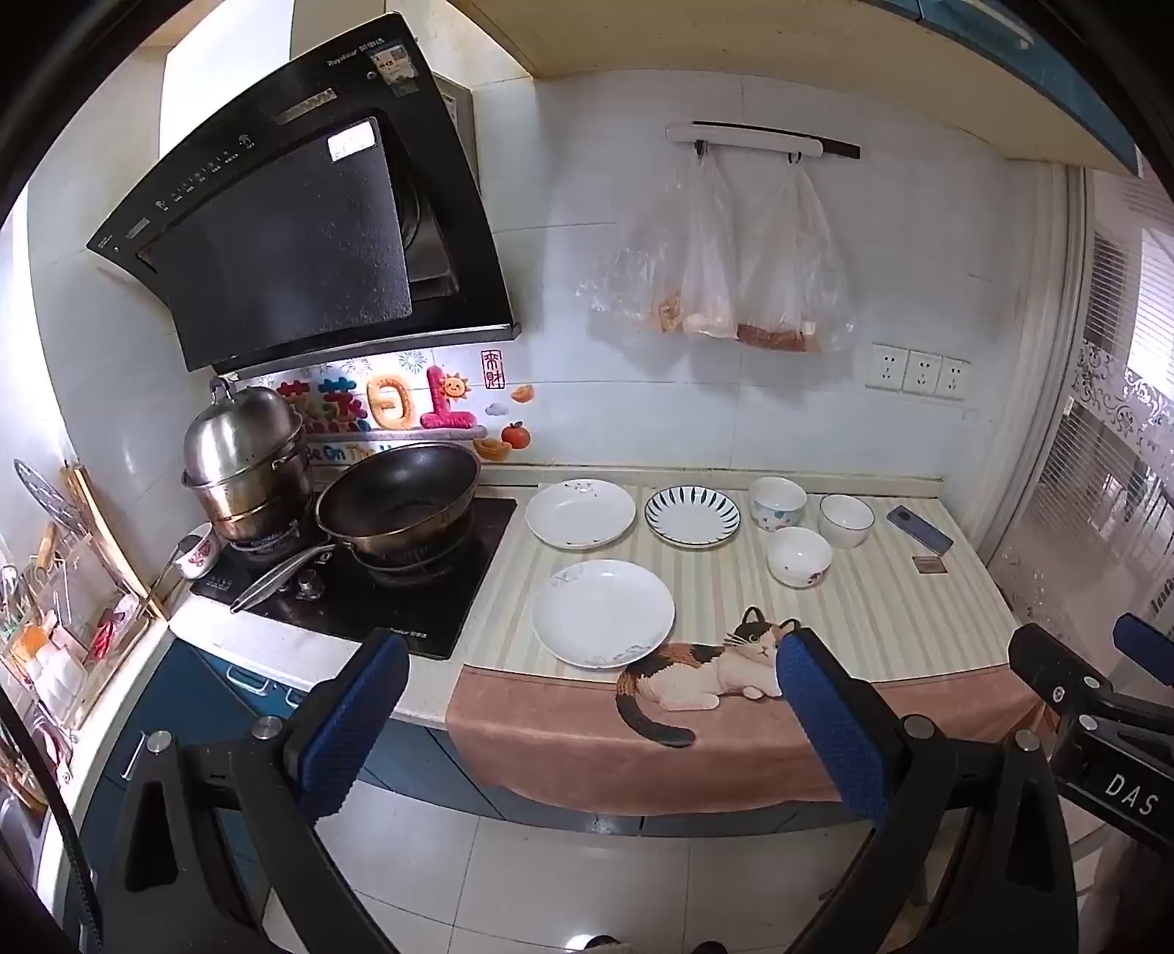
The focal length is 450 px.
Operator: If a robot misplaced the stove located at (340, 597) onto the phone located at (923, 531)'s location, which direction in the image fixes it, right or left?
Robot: left
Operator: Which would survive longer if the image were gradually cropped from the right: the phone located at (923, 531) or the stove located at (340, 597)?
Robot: the stove
